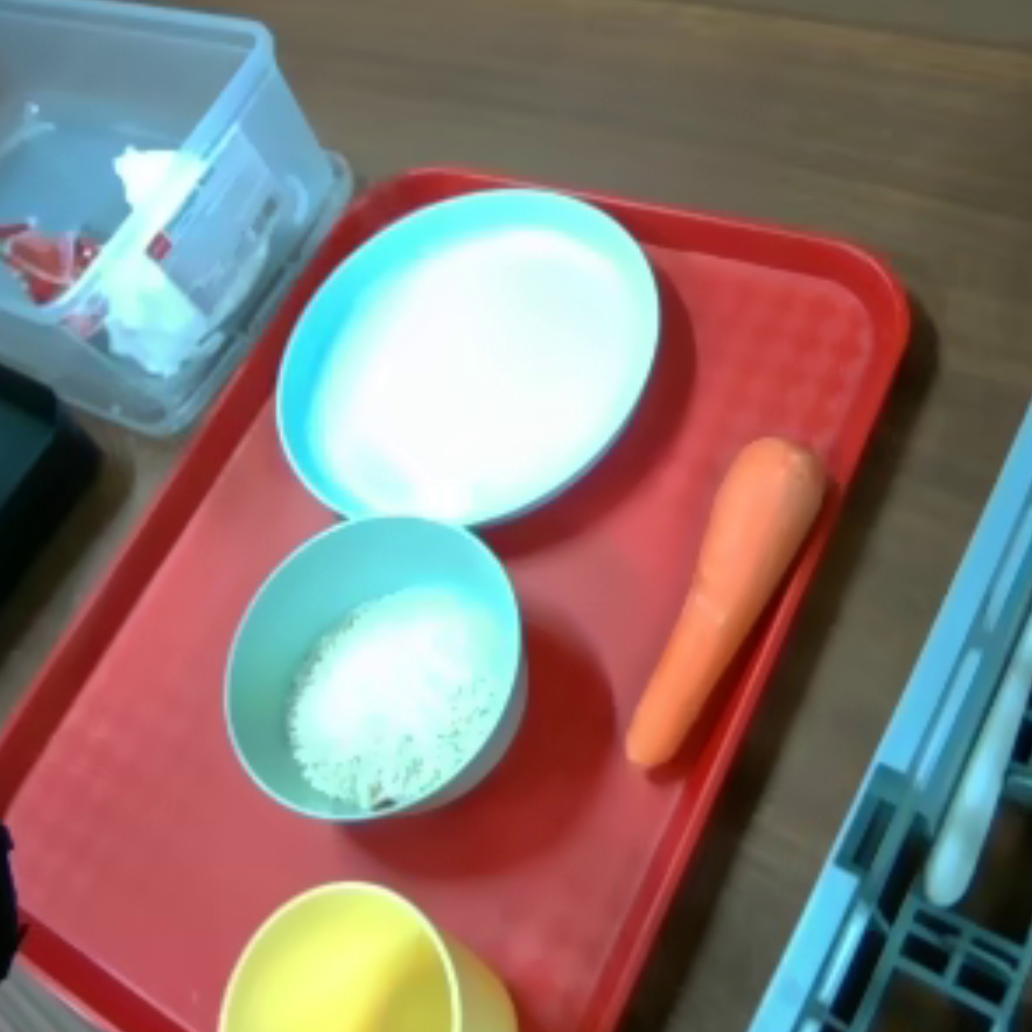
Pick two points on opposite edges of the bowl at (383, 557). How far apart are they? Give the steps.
True size ~ 11.4 cm
Edge pixels: (229, 669), (519, 669)
Apparent size = 519 - 229 = 290 px
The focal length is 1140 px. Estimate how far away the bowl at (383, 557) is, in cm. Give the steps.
Depth = focal length * true size / apparent size = 1140 * 11.4 / 290 = 44.8 cm
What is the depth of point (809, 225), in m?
0.517
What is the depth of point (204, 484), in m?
0.544
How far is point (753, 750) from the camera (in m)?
0.405
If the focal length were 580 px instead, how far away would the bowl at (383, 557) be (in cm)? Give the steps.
Depth = focal length * true size / apparent size = 580 * 11.4 / 290 = 22.8 cm
